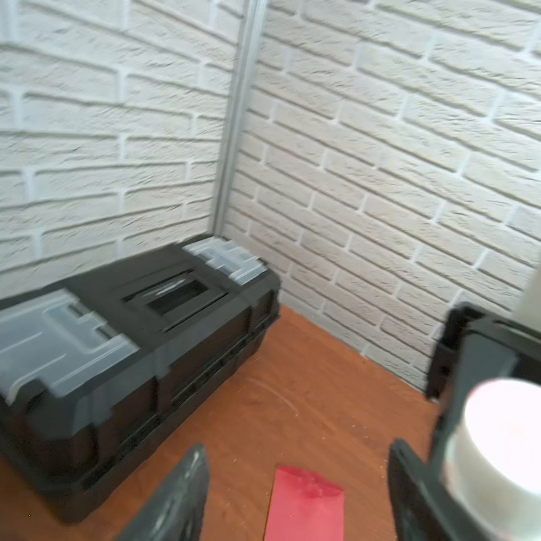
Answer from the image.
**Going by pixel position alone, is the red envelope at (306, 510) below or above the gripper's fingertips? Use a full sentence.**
In the photo, the red envelope at (306, 510) is below the gripper's fingertips.

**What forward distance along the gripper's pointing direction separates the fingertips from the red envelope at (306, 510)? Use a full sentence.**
Only counting the approach direction, the red envelope at (306, 510) is forward of the fingertip plane by 0.184 m.

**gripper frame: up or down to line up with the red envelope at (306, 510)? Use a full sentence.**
In the gripper's own frame, the vertical direction toward the red envelope at (306, 510) is down.

